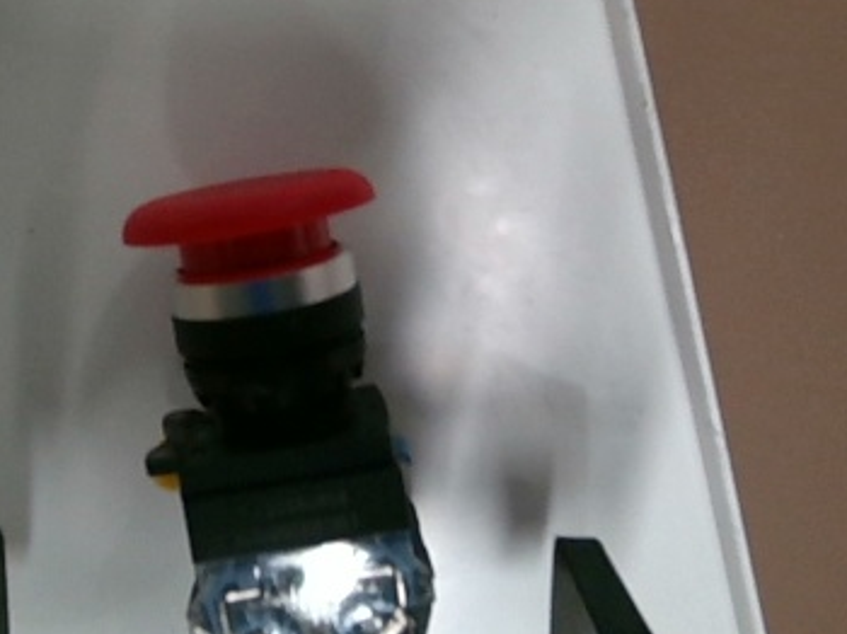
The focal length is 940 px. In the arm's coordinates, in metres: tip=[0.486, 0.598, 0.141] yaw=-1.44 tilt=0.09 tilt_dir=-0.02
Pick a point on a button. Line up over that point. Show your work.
Button: pixel (272, 434)
Going straight down, the gripper lands at: (288, 559)
Error right in the image ~ -0.001 m
Error up in the image ~ 0.029 m
Image right, in the arm's axes = (cos(yaw), sin(yaw)) = (cos(-1.44), sin(-1.44)) = (0.130, -0.991)
Image up, in the arm's axes = (-sin(yaw), cos(yaw)) = (0.991, 0.130)
Move = error right * image right + error up * image up = -0.001 * (0.130, -0.991) + 0.029 * (0.991, 0.130) = (0.029, 0.005) m
New position = tip + move = (0.486, 0.598) + (0.029, 0.005) = (0.515, 0.603) m
Distance to move = sqrt(0.029**2 + 0.005**2) = 0.029 m
Lined up already (within 0.02 m)? 0.029 >= 0.02, so no
